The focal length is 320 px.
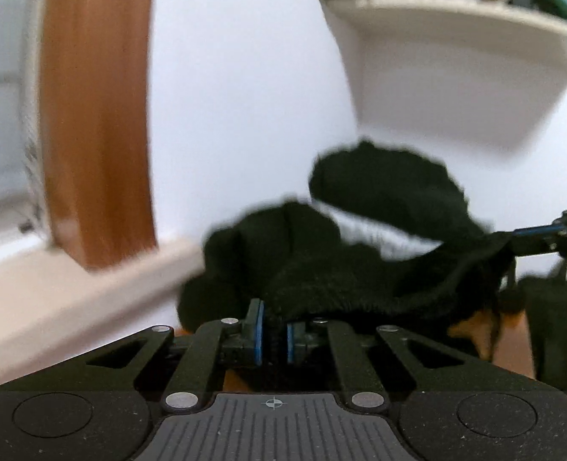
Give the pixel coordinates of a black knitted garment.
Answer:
(352, 279)

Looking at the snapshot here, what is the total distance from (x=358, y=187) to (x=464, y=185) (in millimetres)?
309

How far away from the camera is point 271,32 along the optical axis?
0.405 metres

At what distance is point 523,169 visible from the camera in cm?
55.5

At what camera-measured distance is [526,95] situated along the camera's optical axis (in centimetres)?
50.1

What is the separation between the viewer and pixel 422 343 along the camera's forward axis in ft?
0.275

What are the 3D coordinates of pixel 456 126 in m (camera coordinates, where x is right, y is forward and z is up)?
(0.389, 0.610, 0.231)

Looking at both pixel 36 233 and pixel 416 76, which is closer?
pixel 36 233

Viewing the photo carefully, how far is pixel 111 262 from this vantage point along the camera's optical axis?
25.1cm

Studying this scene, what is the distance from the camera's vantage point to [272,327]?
10.8cm

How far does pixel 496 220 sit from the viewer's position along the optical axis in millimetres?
620

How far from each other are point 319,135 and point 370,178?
13.6 centimetres

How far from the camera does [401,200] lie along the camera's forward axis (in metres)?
0.497

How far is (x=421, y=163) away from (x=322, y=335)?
60.4 centimetres

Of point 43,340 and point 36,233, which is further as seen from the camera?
point 36,233

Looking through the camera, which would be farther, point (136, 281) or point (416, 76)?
point (416, 76)

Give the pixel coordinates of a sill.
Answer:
[55,292]

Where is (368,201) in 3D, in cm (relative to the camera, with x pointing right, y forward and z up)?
(14.3, 52.0, 4.9)

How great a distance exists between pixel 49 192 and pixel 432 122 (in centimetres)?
71.6
